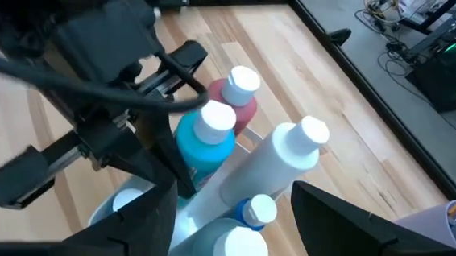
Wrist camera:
How far would the fingers have to move in a straight line to touch the blue bottle @ x=254, y=212? Roughly is fine. Tell me briefly.
Distance from the fingertips to the blue bottle @ x=254, y=212: 14 centimeters.
What is the fingertip distance to the white bottle @ x=284, y=156? Roughly is fine. Answer in a sentence.
The distance from the fingertips to the white bottle @ x=284, y=156 is 13 centimeters.
From where this photo was taken, how far away is the red bottle @ x=232, y=89? Roughly is fine. Answer in a sentence.
The camera is separated from the red bottle @ x=232, y=89 by 22 centimeters.
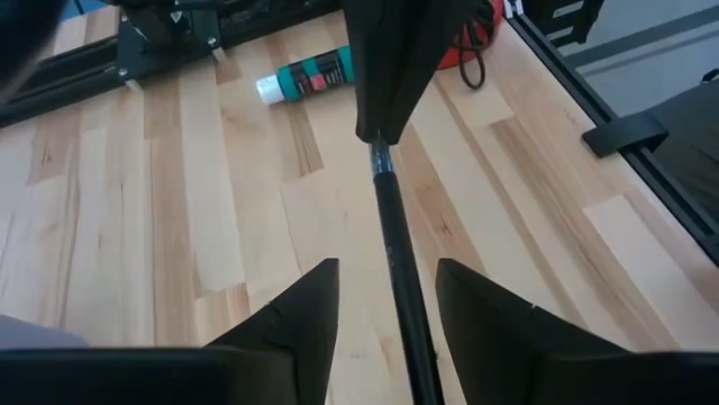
How far would the fingers have to move in a straight line to touch the teal paint bottle? Roughly is fine. Reply in plain English.
Distance from the fingertips to the teal paint bottle: 29 centimeters.
